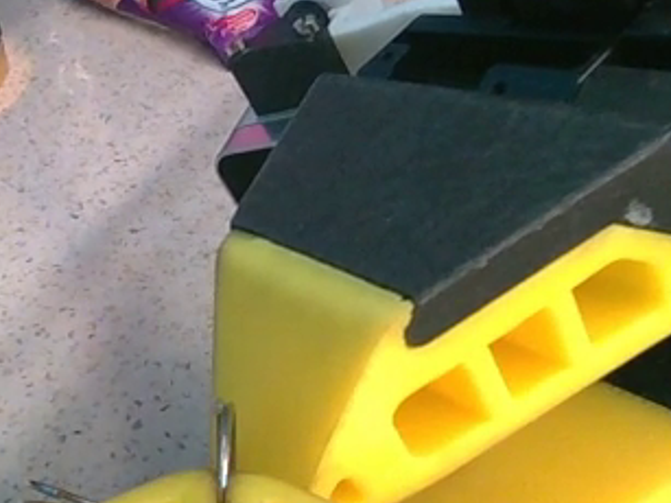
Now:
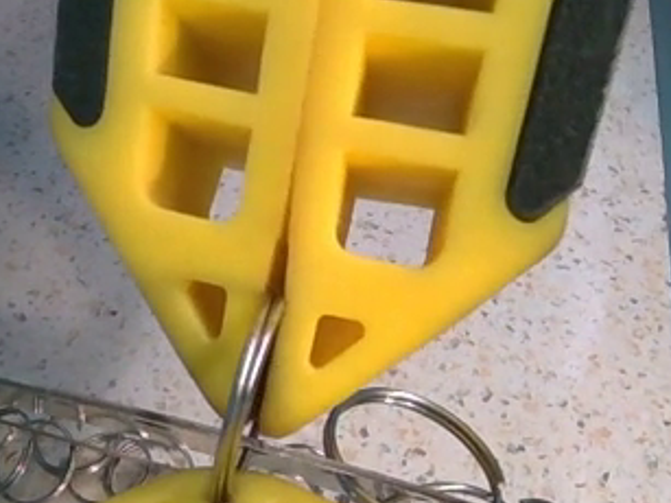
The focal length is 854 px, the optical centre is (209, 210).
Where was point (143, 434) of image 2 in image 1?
out of view
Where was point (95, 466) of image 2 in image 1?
out of view
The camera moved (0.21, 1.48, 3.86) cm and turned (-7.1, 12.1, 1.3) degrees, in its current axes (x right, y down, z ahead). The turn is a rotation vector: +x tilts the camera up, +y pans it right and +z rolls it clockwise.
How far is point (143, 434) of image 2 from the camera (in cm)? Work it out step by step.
Match in image 1: out of view, so can't triangulate
Depth ≈ 22.7 cm
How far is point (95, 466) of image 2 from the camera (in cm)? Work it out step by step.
Match in image 1: out of view, so can't triangulate
Depth ≈ 22.2 cm
